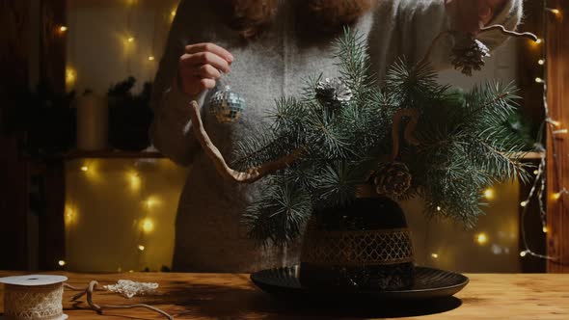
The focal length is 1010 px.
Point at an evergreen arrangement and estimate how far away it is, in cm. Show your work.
Location: (380, 143)
Endpoints: (232, 163), (516, 134)
Span in pixels = √((516 − 232)² + (163 − 134)²) = 285 px
True span ≈ 44.8 cm
Distance from the camera = focal length × true span / span in pixels = 1010 × 44.8 / 285 = 158.8 cm
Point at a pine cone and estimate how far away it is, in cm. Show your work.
Location: (469, 55)
Endpoints: (461, 71), (476, 39)
Span in pixels = √((476 − 461)² + (71 − 39)²) = 35 px
True span ≈ 5.7 cm
Distance from the camera = focal length × true span / span in pixels = 1010 × 5.7 / 35 = 164.5 cm
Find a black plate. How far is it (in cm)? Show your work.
Location: (419, 291)
Endpoints: (251, 280), (465, 285)
Span in pixels = √((465 − 251)² + (285 − 280)²) = 214 px
True span ≈ 34.0 cm
Distance from the camera = focal length × true span / span in pixels = 1010 × 34.0 / 214 = 160.5 cm
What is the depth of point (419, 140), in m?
1.55
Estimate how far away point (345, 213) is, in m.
1.54
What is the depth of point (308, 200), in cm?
159.6
